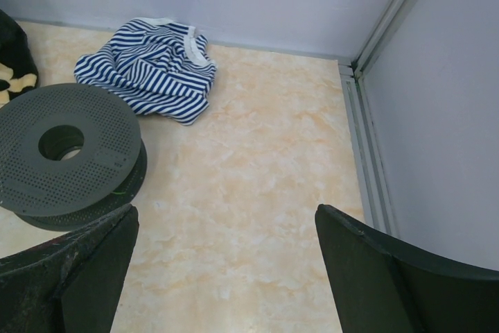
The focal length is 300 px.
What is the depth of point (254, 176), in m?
0.469
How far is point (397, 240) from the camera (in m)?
0.096
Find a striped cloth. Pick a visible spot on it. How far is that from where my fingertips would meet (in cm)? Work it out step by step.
Where the fingertips would meet: pixel (228, 210), depth: about 14.9 cm
Striped cloth: pixel (153, 66), depth: about 50.4 cm
Ahead = object depth - fingertip depth = 50.4 - 14.9 = 35.5 cm
Right of the fingertips: about -13.6 cm
Down from the fingertips: about -19.3 cm
Straight-line distance = sqrt(ahead^2 + right^2 + down^2) = sqrt(35.5^2 + (-13.6)^2 + (-19.3)^2) = 42.6 cm
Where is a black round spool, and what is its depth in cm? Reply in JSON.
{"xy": [59, 187], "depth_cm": 35.4}
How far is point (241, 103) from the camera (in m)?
0.535
